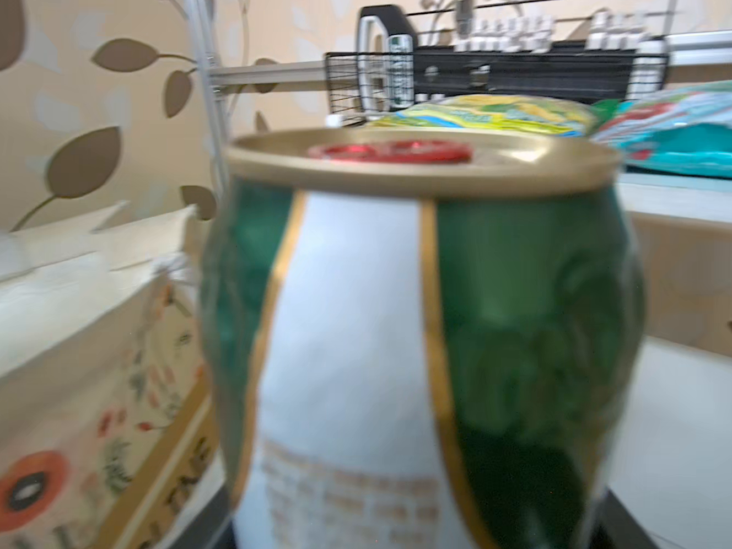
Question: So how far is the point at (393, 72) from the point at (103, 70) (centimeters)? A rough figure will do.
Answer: around 58 cm

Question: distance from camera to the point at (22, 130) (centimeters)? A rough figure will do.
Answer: around 64 cm

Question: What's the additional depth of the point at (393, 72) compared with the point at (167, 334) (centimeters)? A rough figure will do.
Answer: around 15 cm

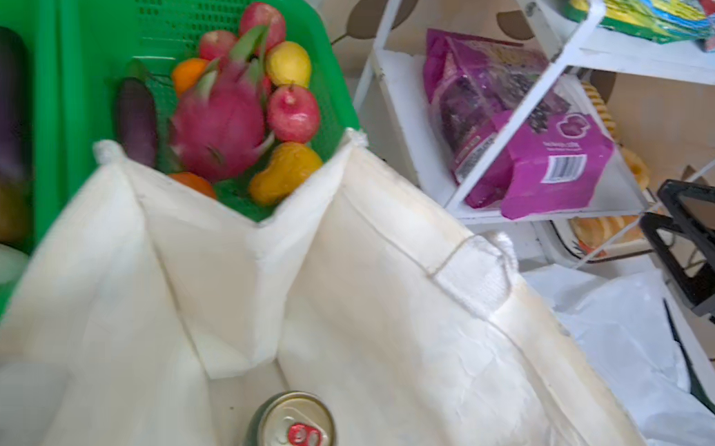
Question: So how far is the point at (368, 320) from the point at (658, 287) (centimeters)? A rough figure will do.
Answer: around 58 cm

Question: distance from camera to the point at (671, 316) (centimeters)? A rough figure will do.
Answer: around 64 cm

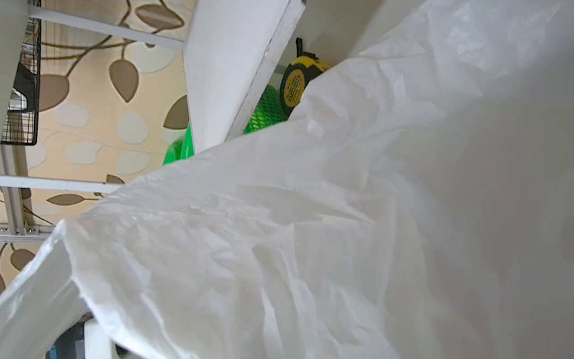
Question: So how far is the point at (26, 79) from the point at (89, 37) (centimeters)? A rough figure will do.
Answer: around 17 cm

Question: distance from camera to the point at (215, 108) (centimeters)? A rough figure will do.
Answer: around 30 cm

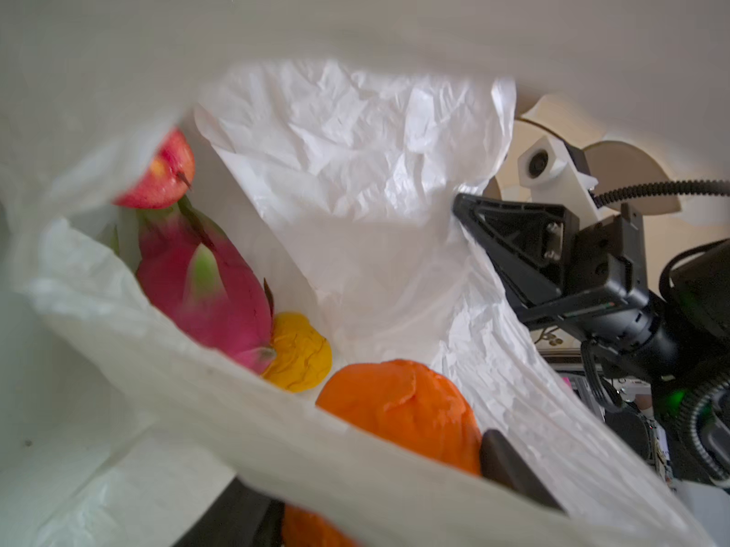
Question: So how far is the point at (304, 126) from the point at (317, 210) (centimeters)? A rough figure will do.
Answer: around 5 cm

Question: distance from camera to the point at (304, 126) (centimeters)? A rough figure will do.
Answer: around 16 cm

